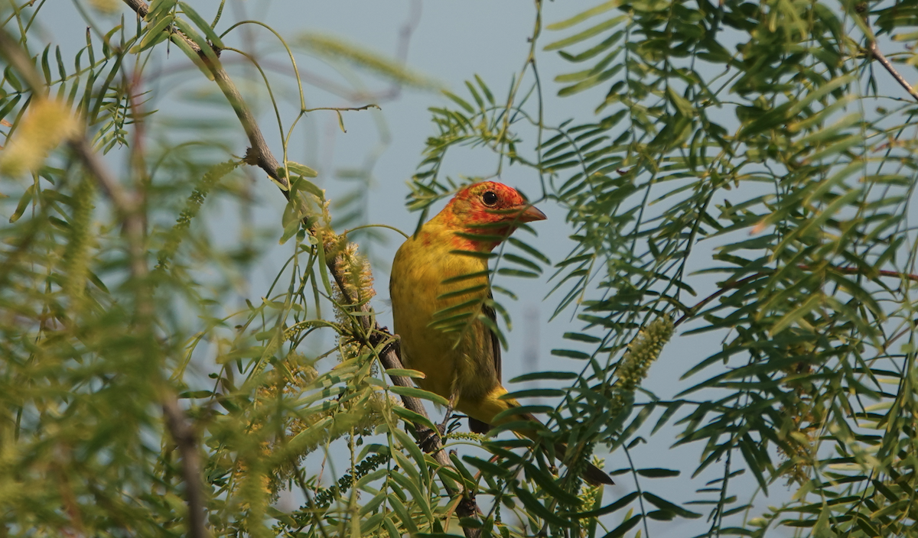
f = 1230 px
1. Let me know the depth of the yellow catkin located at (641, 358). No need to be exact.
49 centimeters
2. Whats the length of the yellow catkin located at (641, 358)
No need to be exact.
4 centimeters
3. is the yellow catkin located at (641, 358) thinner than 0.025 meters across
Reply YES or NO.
YES
